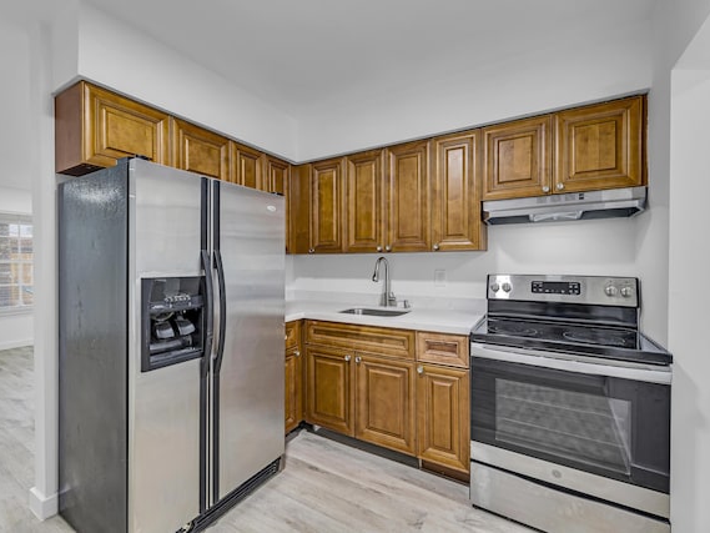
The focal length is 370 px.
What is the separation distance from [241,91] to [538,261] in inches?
93.2

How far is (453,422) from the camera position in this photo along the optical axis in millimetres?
2145

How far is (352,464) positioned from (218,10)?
270 cm

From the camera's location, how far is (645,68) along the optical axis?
1949 mm

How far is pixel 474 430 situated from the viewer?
198 cm

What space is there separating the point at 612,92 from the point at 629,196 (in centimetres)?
57

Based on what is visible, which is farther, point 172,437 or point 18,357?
point 18,357

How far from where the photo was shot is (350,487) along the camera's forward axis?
2147 mm

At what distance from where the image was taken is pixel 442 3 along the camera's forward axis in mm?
1819

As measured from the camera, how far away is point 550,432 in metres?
1.78

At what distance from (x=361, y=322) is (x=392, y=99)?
5.36 feet

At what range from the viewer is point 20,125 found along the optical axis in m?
3.29

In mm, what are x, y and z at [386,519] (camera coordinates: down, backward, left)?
(1286, -1885, -156)

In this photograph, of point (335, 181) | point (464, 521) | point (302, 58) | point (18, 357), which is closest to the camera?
point (464, 521)

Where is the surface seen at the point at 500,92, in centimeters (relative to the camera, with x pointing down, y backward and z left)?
(-108, -232, -90)

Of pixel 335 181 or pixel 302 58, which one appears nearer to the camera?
pixel 302 58

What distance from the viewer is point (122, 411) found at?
1.48 meters

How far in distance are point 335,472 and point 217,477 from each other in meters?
0.76

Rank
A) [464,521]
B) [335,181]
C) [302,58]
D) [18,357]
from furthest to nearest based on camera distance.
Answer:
[18,357] → [335,181] → [302,58] → [464,521]

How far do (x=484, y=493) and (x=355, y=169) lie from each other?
2275 mm

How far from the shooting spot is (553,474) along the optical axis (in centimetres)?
177

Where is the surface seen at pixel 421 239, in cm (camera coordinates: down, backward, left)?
(-19, -262, -46)

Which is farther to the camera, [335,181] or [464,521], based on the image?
[335,181]
